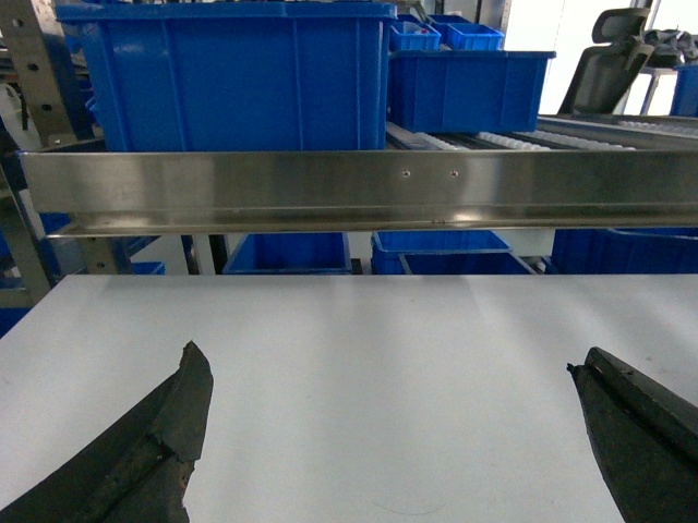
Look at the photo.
Seen from the camera, the spot at pixel x=283, y=44 lies at a depth of 18.3 inches.
Of the spot at pixel x=168, y=405 and the large blue crate at pixel x=235, y=77, nearest the camera position is the spot at pixel x=168, y=405.
The distance from the camera to the steel rail at pixel x=360, y=191 is 20.8 inches.
Going straight from the large blue crate at pixel x=235, y=77 to the steel rail at pixel x=360, y=191 covers 7.3 inches.
The spot at pixel x=180, y=435 sits 3.5 inches from the camera.
The spot at pixel x=385, y=374 and the spot at pixel x=598, y=263 differ in depth, and the closer of them is the spot at pixel x=385, y=374.
Relative to the camera, the spot at pixel x=124, y=317 sits at a depth of 21.2 inches.
